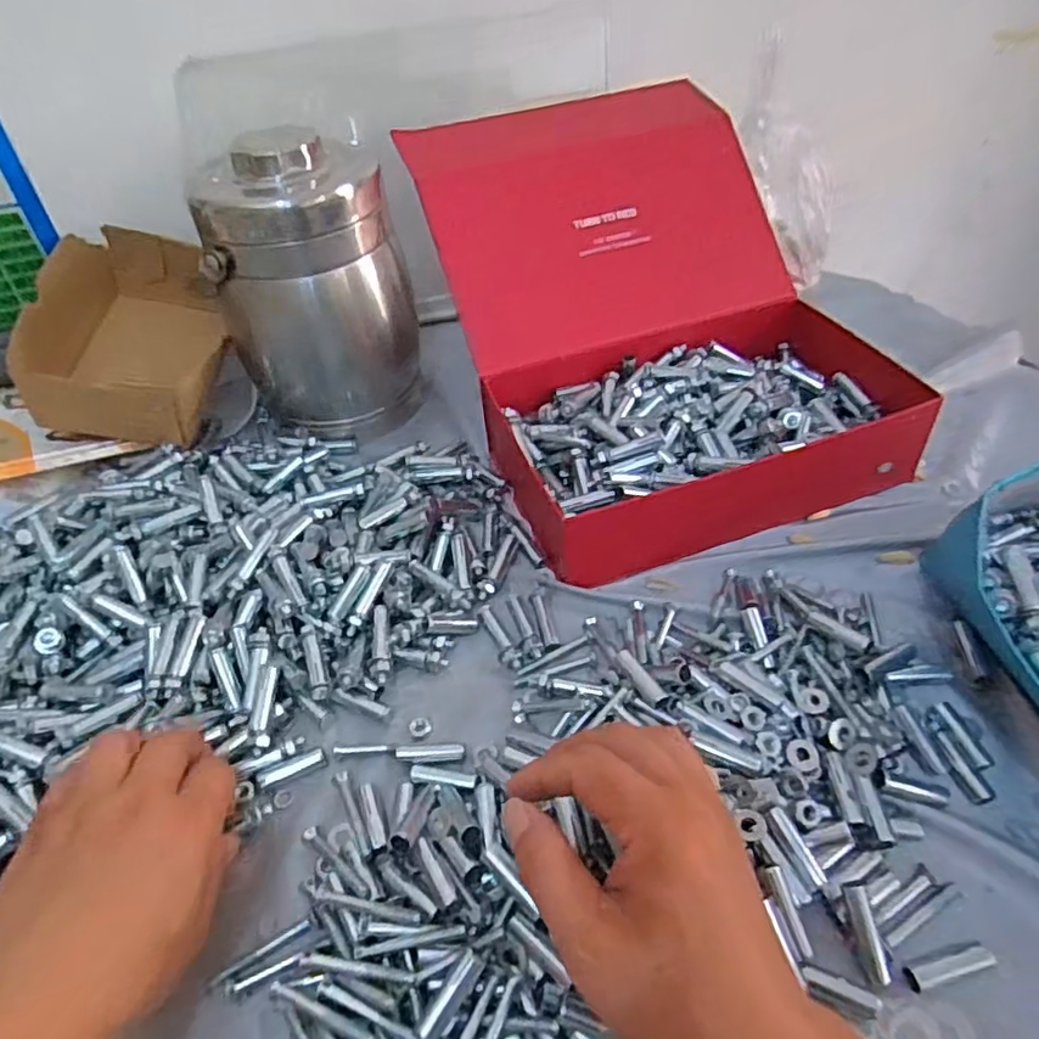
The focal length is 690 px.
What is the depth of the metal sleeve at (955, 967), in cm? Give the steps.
Endpoints: (909, 984), (992, 952)
Actual size ≈ 4.1 cm
Size in the image = √((992 - 909)² + (984 - 952)²) = 89 px
Depth = focal length × actual size / size in the image = 690 × 4.1 / 89 = 31.8 cm
